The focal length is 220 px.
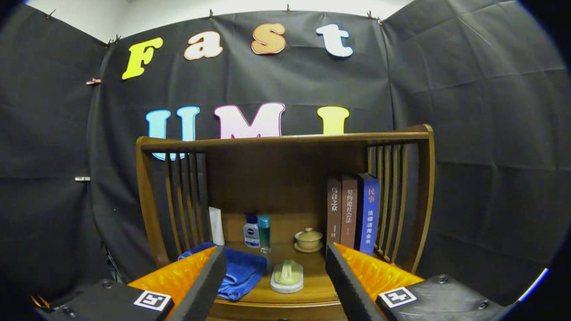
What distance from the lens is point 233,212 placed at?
70.9 centimetres

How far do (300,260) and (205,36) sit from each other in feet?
4.561

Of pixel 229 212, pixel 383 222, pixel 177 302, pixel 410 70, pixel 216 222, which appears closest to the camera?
pixel 177 302

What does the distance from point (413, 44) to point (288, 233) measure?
128.8 cm

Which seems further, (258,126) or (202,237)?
(258,126)

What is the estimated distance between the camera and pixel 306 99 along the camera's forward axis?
1054mm

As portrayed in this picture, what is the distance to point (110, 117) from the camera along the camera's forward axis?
93.3 cm

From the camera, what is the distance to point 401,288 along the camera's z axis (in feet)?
0.214

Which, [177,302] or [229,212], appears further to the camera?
[229,212]

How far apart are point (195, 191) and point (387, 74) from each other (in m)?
1.228

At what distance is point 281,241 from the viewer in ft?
2.301

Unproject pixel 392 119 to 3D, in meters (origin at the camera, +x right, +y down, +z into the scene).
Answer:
(0.597, -0.261, 1.077)

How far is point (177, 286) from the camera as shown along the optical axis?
78 millimetres

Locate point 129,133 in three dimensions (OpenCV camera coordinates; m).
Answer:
(-0.863, -0.176, 0.964)

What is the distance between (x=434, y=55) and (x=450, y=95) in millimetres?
275

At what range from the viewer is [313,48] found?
3.527ft

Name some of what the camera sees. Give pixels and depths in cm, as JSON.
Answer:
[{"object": "teal bottle", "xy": [264, 233], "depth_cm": 62.0}]

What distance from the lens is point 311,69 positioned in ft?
3.492
